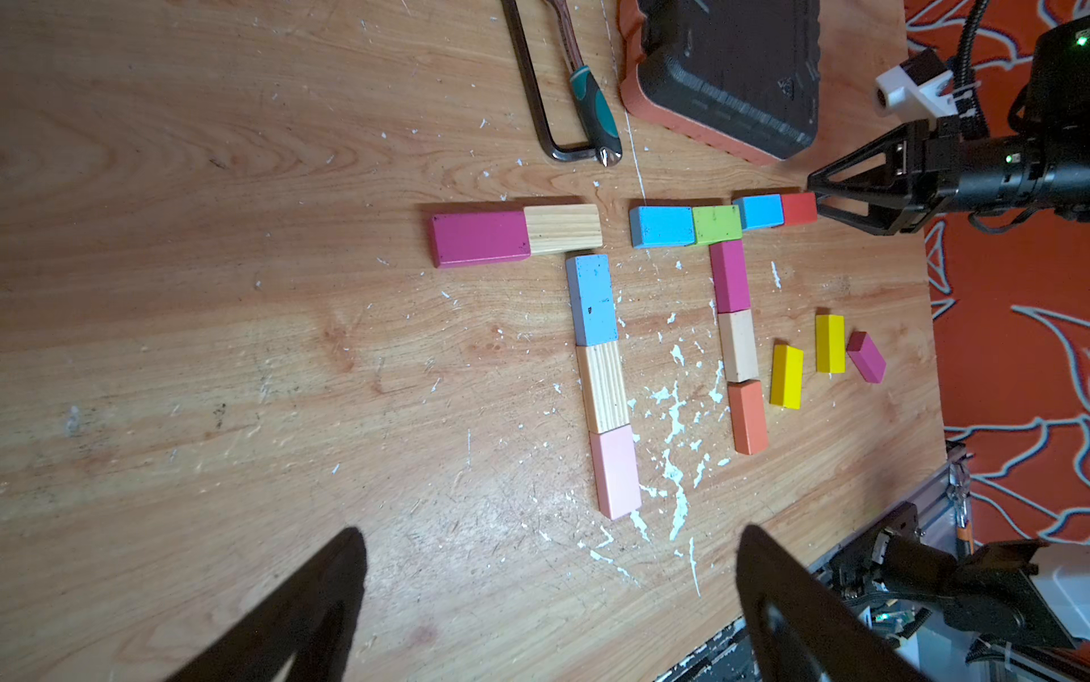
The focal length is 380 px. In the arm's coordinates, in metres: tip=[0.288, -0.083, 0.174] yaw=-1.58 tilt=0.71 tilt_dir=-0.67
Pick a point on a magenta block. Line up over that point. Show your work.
Magenta block: pixel (471, 237)
Spot straight below the gripper: (430, 436)
Error right in the picture ≈ 0.019 m
Error up in the picture ≈ 0.114 m
Picture right, in the arm's axes = (cos(yaw), sin(yaw)) = (cos(-1.58), sin(-1.58)) = (-0.009, -1.000)
Picture up, in the arm's axes = (-sin(yaw), cos(yaw)) = (1.000, -0.009)
Move = error right × picture right + error up × picture up = 0.019 × (-0.009, -1.000) + 0.114 × (1.000, -0.009) = (0.114, -0.020) m
New position = tip + move = (0.288, -0.083) + (0.114, -0.020) = (0.402, -0.103) m
Length of the move = √(0.114² + (-0.020)²) = 0.116 m
Lined up to begin with (within 0.02 m)? 0.116 ≥ 0.02, so no
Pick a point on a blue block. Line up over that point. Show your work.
Blue block: pixel (588, 268)
Spot straight below the gripper: (430, 436)
Error right in the picture ≈ 0.104 m
Error up in the picture ≈ 0.105 m
Picture right, in the arm's axes = (cos(yaw), sin(yaw)) = (cos(-1.58), sin(-1.58)) = (-0.009, -1.000)
Picture up, in the arm's axes = (-sin(yaw), cos(yaw)) = (1.000, -0.009)
Move = error right × picture right + error up × picture up = 0.104 × (-0.009, -1.000) + 0.105 × (1.000, -0.009) = (0.104, -0.105) m
New position = tip + move = (0.288, -0.083) + (0.104, -0.105) = (0.392, -0.188) m
Length of the move = √(0.104² + (-0.105)²) = 0.148 m
Lined up to begin with (within 0.02 m)? 0.148 ≥ 0.02, so no
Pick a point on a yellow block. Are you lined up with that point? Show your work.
Yellow block: pixel (830, 323)
Spot straight below the gripper: (430, 436)
Error right in the picture ≈ 0.420 m
Error up in the picture ≈ 0.080 m
Picture right, in the arm's axes = (cos(yaw), sin(yaw)) = (cos(-1.58), sin(-1.58)) = (-0.009, -1.000)
Picture up, in the arm's axes = (-sin(yaw), cos(yaw)) = (1.000, -0.009)
Move = error right × picture right + error up × picture up = 0.420 × (-0.009, -1.000) + 0.080 × (1.000, -0.009) = (0.076, -0.421) m
New position = tip + move = (0.288, -0.083) + (0.076, -0.421) = (0.364, -0.504) m
Length of the move = √(0.076² + (-0.421)²) = 0.428 m
Lined up (within 0.02 m)? 0.428 ≥ 0.02, so no
